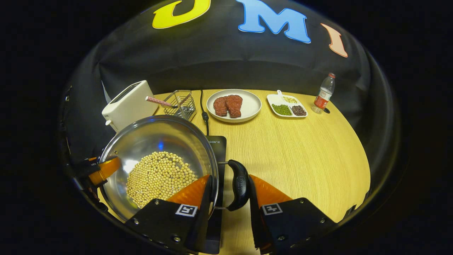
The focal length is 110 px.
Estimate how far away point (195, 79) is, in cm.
49.1
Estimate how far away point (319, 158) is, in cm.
25.2
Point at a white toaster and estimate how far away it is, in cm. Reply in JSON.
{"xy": [132, 103], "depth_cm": 26.8}
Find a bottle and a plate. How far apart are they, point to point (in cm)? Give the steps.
Bottle: pixel (321, 100), depth ≈ 34.0 cm
Plate: pixel (250, 107), depth ≈ 41.5 cm
Difference in the image plane ≈ 31.0 cm
Depth difference = 41.5 - 34.0 = 7.5 cm
Distance = √(difference in the image plane² + depth difference²) = √(31.0² + 7.5²) = 31.9 cm
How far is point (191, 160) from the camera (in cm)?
18.7
